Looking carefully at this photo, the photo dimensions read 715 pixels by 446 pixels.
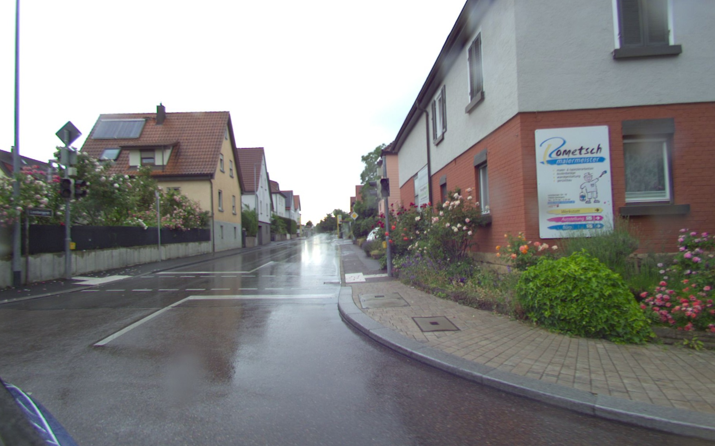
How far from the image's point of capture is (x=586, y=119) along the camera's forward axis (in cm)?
732

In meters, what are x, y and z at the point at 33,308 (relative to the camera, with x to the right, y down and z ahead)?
(-6.60, 1.69, 7.91)

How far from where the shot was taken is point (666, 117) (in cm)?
717

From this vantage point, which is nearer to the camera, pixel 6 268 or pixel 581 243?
pixel 581 243

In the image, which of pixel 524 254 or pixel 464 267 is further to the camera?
pixel 464 267

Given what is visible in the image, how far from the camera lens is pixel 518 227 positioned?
7663 millimetres

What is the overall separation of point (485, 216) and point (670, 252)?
3363 millimetres

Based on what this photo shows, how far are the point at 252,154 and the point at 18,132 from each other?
112 feet

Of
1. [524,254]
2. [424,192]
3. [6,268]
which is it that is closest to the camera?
[524,254]

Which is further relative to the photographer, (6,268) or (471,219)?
(6,268)

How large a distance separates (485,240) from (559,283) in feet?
12.7

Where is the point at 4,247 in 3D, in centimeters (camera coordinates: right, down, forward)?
(-903, 61, 991)

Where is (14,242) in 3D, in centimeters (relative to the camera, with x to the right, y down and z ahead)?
(-872, 48, 988)

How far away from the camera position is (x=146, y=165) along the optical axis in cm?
2631

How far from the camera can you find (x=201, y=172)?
26.0 meters

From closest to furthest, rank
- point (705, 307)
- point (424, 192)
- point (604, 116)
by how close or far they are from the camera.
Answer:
point (705, 307)
point (604, 116)
point (424, 192)

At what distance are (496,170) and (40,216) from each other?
12.0 meters

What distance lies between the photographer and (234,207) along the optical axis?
1277 inches

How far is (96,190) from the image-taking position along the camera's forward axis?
43.0ft

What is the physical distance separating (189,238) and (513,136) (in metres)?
19.5

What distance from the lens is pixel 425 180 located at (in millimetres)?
15811

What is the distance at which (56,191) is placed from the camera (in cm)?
1200

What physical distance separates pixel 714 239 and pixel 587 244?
1.82 metres
